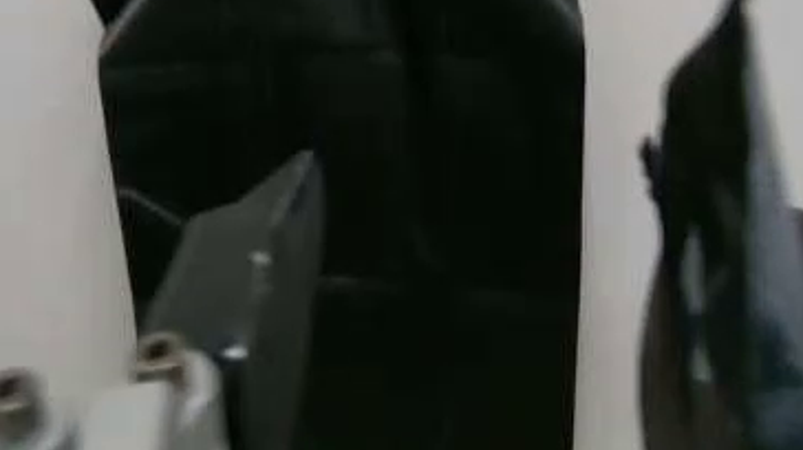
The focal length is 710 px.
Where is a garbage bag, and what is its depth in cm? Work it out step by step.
Location: (347, 7)
Edges: (100, 80), (583, 80)
Span in pixels = 583 − 100 = 483 px
True span ≈ 30.3 cm
Distance = focal length × true span ÷ span in pixels = 710 × 30.3 ÷ 483 = 44.5 cm
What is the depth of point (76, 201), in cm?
51.9
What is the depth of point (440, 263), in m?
0.476
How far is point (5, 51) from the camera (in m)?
0.493
